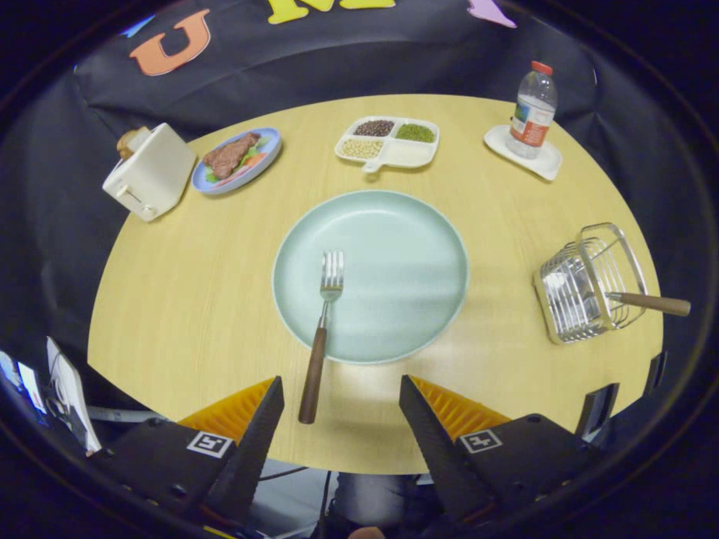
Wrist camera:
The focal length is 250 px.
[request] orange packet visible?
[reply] no
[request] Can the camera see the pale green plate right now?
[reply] yes
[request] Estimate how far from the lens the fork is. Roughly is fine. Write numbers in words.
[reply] two hundred sixteen millimetres
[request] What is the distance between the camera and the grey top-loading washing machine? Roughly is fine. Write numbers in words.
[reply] grey top-loading washing machine not found
